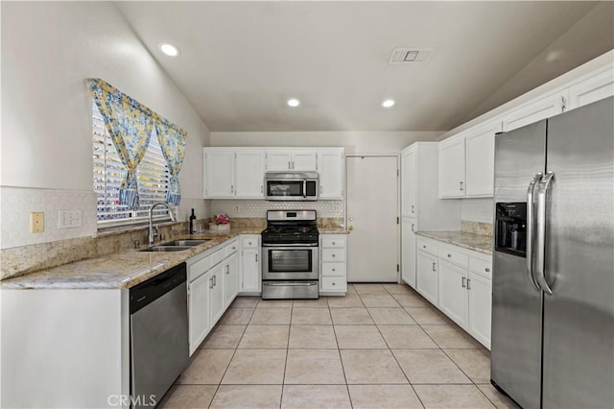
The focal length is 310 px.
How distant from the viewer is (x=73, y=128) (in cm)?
202

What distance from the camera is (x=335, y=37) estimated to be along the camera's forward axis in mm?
2869

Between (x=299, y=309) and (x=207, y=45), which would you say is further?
(x=299, y=309)

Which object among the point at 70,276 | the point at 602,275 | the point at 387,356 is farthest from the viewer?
the point at 387,356

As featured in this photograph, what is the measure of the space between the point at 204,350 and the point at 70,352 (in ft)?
4.46

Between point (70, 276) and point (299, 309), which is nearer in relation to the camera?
point (70, 276)

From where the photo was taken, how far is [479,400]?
2.03m

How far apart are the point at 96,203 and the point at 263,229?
7.94 feet

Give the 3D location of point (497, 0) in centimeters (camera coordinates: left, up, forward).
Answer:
(-151, 161, 244)

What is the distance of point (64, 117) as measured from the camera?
6.37ft

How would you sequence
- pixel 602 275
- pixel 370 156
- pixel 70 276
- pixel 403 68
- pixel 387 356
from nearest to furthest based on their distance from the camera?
1. pixel 602 275
2. pixel 70 276
3. pixel 387 356
4. pixel 403 68
5. pixel 370 156

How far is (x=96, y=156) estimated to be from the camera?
227cm

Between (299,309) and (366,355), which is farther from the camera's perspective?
(299,309)

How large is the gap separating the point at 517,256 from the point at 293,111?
10.5ft

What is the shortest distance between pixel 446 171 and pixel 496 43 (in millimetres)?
1449

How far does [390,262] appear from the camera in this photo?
4.85 metres

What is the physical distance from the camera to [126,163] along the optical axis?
2.45m

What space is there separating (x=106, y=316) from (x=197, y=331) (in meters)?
1.13

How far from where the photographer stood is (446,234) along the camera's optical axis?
12.0 ft

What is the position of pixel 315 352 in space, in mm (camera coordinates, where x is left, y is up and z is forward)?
(-70, -1273, 2650)

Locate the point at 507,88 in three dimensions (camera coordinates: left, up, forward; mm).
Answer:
(-2298, 1328, 3545)

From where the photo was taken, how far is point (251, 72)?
3.37 metres

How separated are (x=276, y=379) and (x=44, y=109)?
2299 mm
